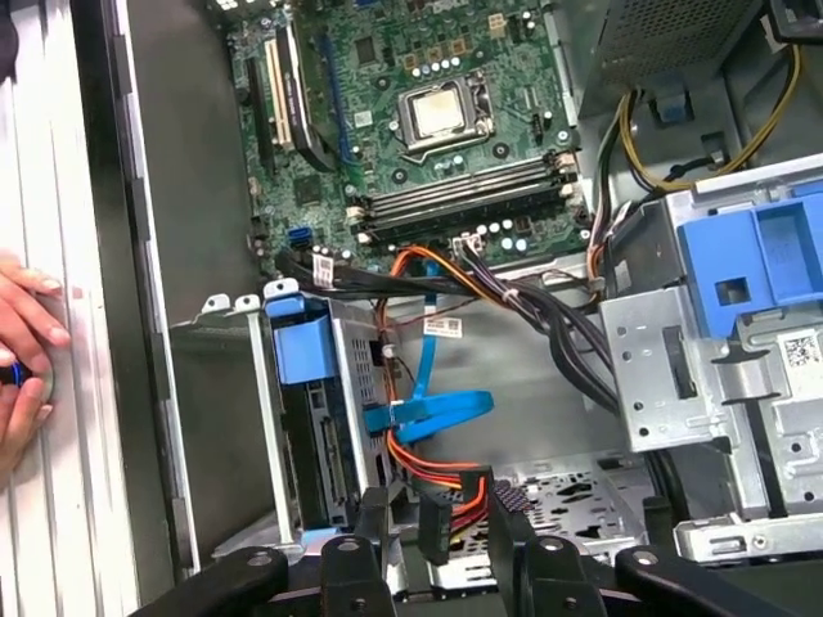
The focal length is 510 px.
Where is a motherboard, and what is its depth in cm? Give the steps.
Pixel: (404, 121)
Edges: (244, 137), (566, 124)
Size in the image = sqrt((566 - 244)**2 + (137 - 124)**2) = 322 px
Physical size ~ 25.2 cm
Depth = focal length * physical size / size in the image = 510 * 25.2 / 322 = 39.9 cm
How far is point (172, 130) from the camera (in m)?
0.30
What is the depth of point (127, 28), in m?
0.26
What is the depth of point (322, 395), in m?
0.24
